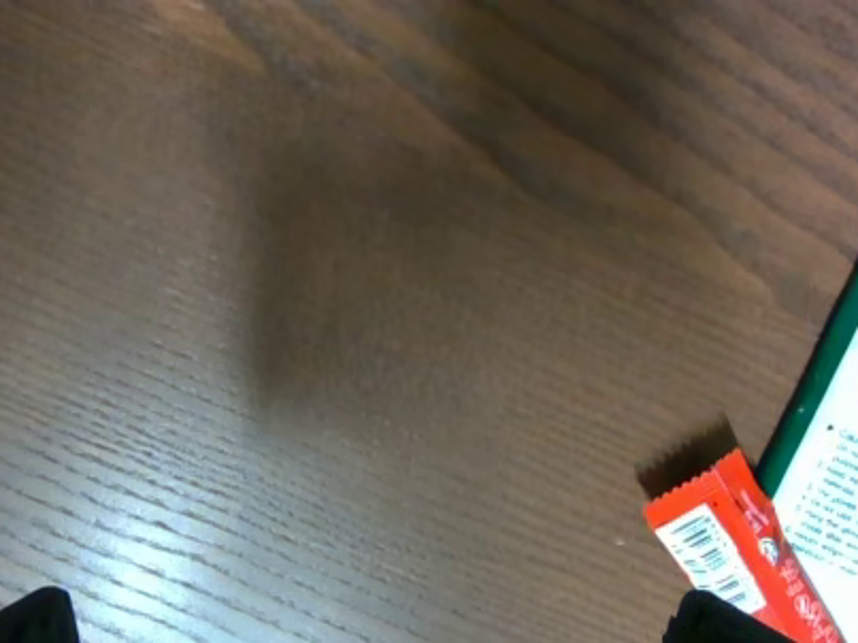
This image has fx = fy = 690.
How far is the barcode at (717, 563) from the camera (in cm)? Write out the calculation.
Real size ≈ 1.5 cm
Edges: (692, 581), (736, 550)
Size in the image = sqrt((736 - 692)^2 + (581 - 550)^2) = 54 px
Distance from the camera = focal length * real size / size in the image = 690 * 1.5 / 54 = 19.2 cm
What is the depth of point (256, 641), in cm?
20.3
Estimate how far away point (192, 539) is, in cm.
19.9
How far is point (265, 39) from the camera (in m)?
0.186
